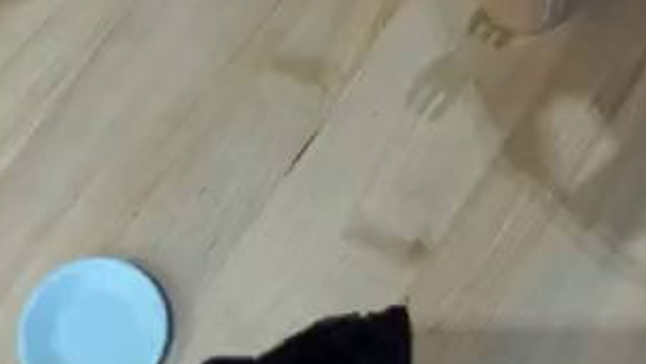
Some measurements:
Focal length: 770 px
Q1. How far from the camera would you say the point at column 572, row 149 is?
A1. 40.9 cm

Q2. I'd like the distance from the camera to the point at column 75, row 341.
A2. 41.5 cm

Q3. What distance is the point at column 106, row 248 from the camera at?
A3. 43.3 cm

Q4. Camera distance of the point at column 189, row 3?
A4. 47.2 cm

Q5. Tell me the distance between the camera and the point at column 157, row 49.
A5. 46.6 cm

